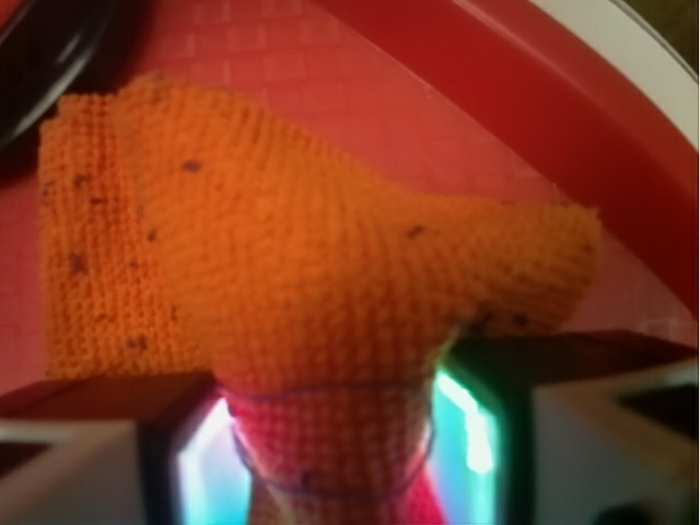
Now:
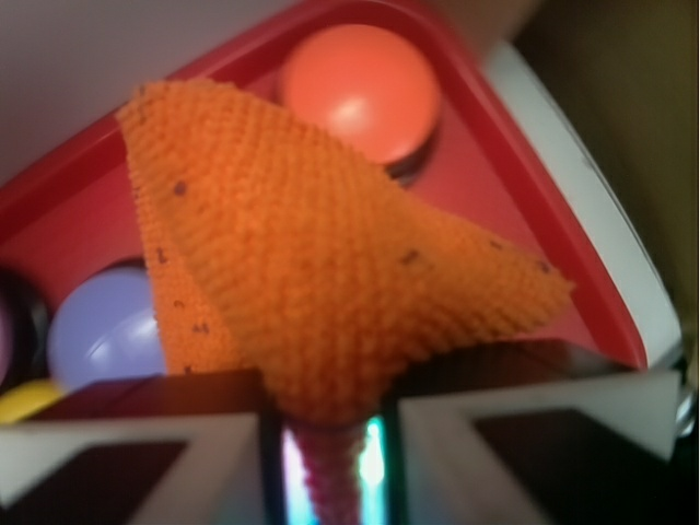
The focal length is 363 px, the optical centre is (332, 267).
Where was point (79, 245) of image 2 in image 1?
out of view
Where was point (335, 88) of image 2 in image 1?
out of view
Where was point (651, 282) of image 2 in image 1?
out of view
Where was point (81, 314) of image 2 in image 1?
out of view
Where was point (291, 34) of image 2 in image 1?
out of view
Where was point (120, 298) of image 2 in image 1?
out of view
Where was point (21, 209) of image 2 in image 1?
out of view
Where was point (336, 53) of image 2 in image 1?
out of view
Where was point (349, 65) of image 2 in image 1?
out of view
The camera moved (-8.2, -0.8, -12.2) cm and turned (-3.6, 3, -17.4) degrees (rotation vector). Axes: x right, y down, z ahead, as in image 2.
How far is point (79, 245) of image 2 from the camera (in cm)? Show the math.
Same point in image 1: out of view, so can't triangulate
Depth by eye ~ 19.8 cm
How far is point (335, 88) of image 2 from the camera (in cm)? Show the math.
Same point in image 1: out of view, so can't triangulate
Depth by eye ~ 16.8 cm
